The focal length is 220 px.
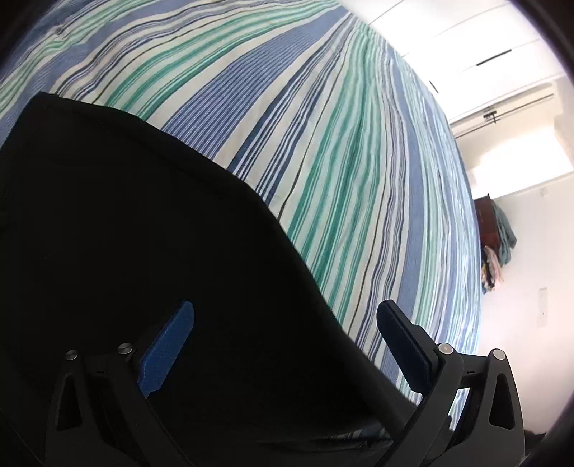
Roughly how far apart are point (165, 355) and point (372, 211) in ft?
0.770

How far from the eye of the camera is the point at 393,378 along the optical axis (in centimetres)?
21.2

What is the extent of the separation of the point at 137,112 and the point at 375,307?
11.16 inches

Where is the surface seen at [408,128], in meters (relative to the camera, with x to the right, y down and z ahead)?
(0.268, -0.236, 0.379)

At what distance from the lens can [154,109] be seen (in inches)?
4.87

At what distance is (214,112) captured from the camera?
153 mm

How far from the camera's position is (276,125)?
0.185 meters

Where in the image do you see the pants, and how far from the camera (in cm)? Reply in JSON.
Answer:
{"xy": [126, 234], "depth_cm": 10.3}

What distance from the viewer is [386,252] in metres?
0.238

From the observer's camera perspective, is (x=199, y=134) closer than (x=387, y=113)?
Yes

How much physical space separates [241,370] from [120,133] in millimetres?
177

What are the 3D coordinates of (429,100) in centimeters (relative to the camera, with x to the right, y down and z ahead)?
(72.7, -68.2, 76.1)

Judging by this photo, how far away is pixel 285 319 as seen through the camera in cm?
14.4

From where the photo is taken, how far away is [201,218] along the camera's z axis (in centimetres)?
13.0

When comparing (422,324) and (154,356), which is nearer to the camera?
(154,356)

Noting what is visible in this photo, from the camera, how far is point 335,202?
0.680ft

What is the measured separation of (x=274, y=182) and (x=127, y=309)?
0.141 m

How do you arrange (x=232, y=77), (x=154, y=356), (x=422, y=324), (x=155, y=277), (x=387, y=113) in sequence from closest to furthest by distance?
(x=154, y=356)
(x=155, y=277)
(x=232, y=77)
(x=422, y=324)
(x=387, y=113)
